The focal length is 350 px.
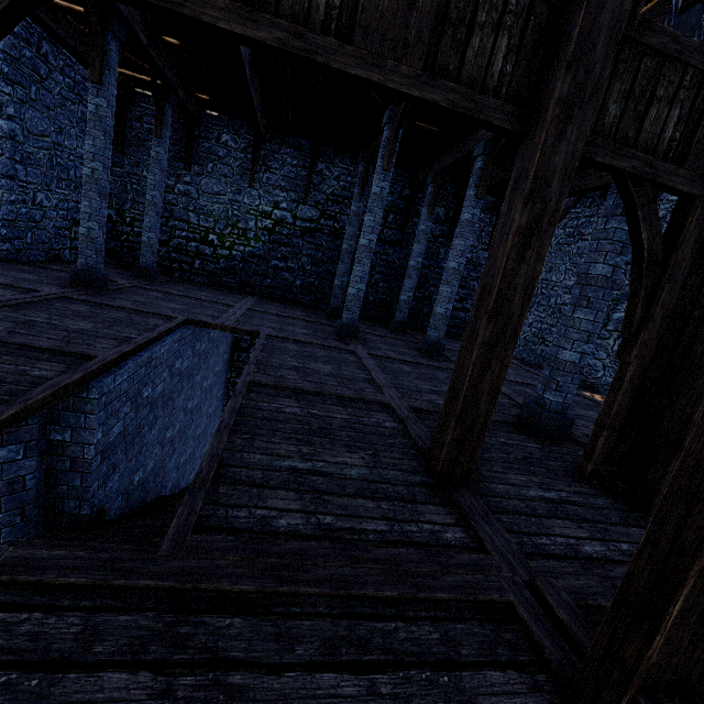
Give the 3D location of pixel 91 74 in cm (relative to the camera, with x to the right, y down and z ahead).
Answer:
(-510, -544, 689)

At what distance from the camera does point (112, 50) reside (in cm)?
705

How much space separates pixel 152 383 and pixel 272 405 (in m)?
2.75

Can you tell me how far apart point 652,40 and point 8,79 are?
12121 mm

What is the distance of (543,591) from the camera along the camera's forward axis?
221 centimetres

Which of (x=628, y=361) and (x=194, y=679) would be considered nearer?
(x=194, y=679)

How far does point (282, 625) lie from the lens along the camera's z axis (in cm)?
167

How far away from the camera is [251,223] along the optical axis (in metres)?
13.6

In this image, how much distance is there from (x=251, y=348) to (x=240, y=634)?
13744 millimetres

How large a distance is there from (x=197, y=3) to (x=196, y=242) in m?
12.3

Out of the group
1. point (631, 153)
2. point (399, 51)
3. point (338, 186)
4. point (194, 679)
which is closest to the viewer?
point (194, 679)

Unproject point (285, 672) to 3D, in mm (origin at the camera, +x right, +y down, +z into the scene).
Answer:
(-280, 1349, 1480)

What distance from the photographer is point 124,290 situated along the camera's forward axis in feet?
28.4

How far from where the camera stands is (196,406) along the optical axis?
9.45m

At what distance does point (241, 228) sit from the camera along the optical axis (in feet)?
44.4

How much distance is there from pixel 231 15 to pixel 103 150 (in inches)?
277

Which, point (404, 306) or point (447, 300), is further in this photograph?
point (404, 306)

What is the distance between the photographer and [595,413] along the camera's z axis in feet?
24.4

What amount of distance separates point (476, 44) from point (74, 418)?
5206 millimetres

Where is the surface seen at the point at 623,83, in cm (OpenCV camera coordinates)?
(220, -218, 285)

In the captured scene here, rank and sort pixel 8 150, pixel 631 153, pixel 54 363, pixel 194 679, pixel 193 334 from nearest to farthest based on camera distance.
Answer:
pixel 194 679, pixel 631 153, pixel 54 363, pixel 193 334, pixel 8 150

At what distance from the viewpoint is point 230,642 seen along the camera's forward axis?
1.54 meters

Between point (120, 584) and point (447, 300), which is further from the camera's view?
point (447, 300)
